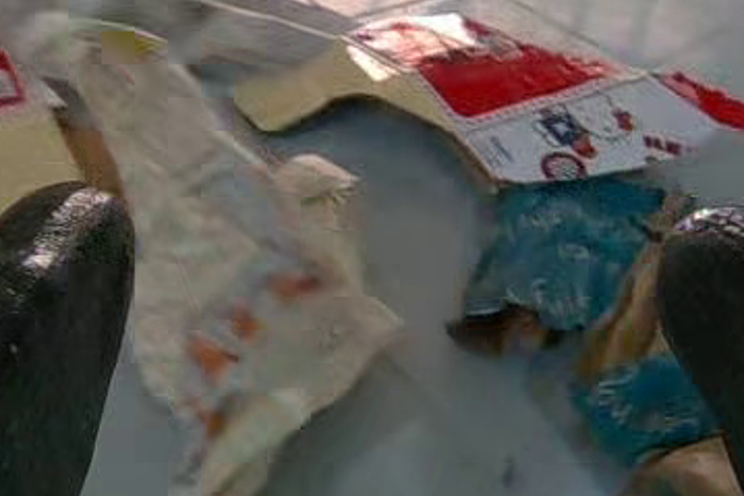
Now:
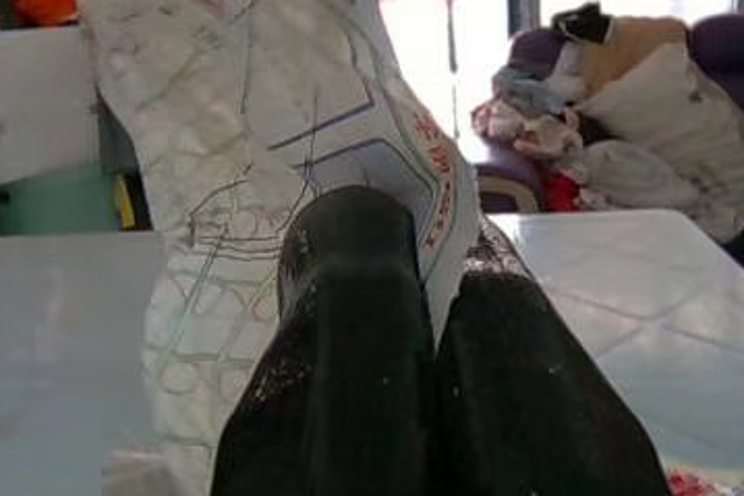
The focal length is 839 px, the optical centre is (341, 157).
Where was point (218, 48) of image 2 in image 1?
out of view
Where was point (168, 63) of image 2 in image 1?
out of view
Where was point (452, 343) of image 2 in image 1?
on the gripper
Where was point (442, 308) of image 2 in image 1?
on the gripper
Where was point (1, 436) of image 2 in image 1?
out of view
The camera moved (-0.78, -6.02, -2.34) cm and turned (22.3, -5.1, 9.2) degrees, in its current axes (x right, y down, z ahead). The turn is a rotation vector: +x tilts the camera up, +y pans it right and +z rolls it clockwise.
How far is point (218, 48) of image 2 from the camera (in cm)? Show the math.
Match in image 1: out of view, so can't triangulate
Depth ≈ 12.6 cm
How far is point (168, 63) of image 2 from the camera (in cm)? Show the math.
Match in image 1: out of view, so can't triangulate
Depth ≈ 13.4 cm
